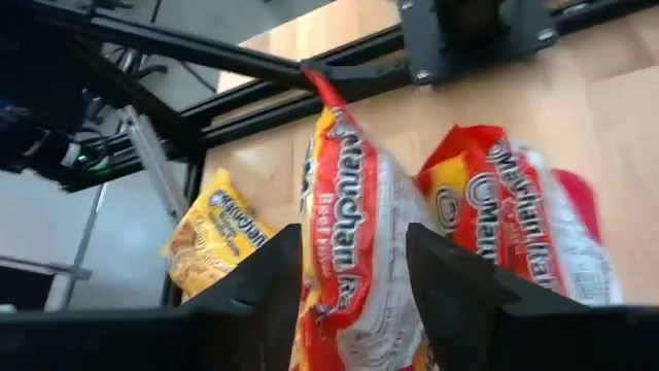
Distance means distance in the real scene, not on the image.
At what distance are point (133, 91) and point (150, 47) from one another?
0.082 m

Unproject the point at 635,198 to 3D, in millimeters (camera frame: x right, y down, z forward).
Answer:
(217, 9, 233)

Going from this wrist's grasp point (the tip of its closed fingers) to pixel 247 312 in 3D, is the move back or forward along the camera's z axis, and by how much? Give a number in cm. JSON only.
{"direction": "back", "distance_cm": 5.3}

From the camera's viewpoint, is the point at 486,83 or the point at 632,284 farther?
the point at 486,83

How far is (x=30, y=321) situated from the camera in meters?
0.034

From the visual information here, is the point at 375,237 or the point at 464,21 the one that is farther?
the point at 464,21

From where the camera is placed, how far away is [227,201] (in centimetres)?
34.9

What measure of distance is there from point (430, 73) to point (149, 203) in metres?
1.879

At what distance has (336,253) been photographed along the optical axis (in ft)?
0.395

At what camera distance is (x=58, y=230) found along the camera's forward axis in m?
2.111

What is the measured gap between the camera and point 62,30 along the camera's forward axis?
295 millimetres

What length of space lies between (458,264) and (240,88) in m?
0.426

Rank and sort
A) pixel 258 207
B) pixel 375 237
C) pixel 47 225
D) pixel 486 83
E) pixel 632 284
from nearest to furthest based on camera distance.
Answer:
pixel 375 237 → pixel 632 284 → pixel 486 83 → pixel 258 207 → pixel 47 225

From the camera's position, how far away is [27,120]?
462mm

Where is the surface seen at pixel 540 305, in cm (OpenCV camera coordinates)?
(3.8, 2.1, 5.9)

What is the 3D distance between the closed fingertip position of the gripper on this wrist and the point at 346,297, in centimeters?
2.2

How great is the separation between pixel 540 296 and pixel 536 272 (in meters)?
0.096

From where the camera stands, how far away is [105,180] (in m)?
0.534

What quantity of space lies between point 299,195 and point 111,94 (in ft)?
0.756

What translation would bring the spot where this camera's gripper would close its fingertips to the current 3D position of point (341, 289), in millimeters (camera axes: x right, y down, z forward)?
(-6, 18, 8)

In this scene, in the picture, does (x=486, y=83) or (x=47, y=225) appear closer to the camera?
(x=486, y=83)

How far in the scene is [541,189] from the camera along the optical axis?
0.159 metres

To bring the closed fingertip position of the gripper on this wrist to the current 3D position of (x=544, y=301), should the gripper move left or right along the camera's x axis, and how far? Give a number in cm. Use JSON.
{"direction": "right", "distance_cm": 2.9}

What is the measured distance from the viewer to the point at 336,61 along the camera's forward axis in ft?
1.297

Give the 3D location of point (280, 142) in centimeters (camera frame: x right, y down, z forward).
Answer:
(-5.6, -5.2, 40.3)

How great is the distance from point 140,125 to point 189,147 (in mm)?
72

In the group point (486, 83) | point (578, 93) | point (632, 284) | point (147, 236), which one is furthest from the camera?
point (147, 236)
